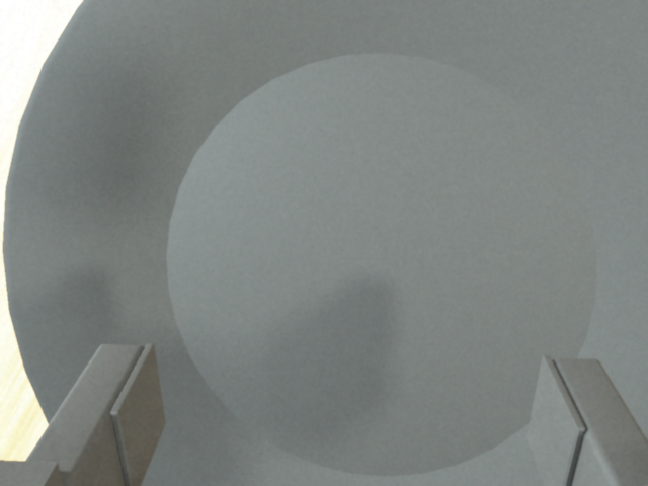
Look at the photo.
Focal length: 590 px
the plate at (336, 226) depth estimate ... 201 millimetres
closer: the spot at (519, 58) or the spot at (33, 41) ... the spot at (519, 58)
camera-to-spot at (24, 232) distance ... 207 millimetres
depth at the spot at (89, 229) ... 209 millimetres
